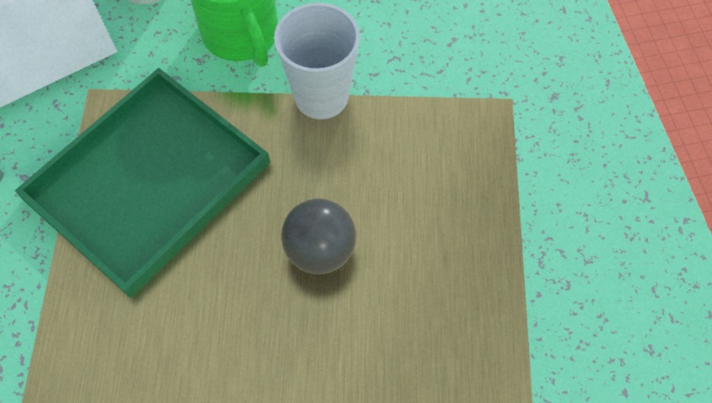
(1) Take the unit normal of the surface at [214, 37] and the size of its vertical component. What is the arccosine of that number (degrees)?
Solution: approx. 90°
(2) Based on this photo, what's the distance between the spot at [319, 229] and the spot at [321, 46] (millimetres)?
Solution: approx. 181 mm
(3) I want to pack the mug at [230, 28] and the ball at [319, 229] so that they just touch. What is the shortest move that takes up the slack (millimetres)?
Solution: approx. 136 mm
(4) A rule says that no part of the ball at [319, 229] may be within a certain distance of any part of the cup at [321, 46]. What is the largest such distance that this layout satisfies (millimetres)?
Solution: approx. 91 mm
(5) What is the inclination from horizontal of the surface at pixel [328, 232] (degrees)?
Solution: approx. 25°
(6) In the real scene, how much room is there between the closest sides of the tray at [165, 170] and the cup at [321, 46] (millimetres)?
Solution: approx. 52 mm
